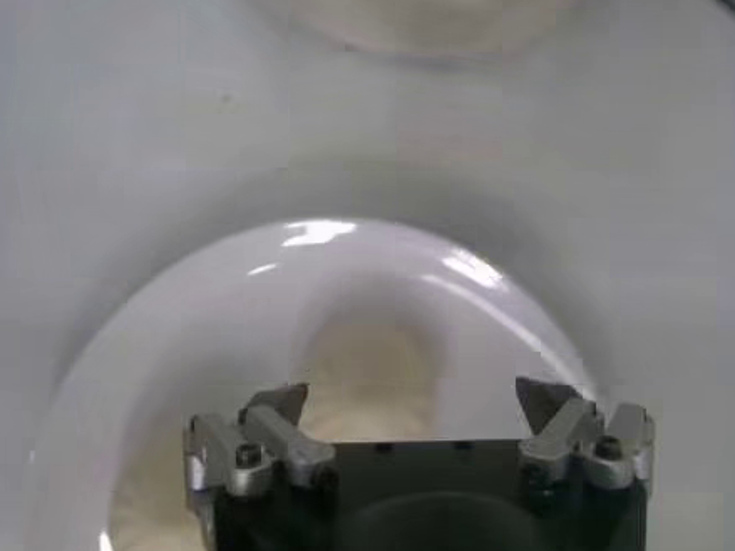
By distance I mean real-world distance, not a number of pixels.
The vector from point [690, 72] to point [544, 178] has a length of 13.7 cm.
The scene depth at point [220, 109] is 35.1 cm.
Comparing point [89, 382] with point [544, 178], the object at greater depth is point [544, 178].
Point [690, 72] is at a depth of 37.2 cm.
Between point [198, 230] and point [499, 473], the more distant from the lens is point [198, 230].
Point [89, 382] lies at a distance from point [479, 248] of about 23.5 cm.
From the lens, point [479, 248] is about 34.5 cm away.
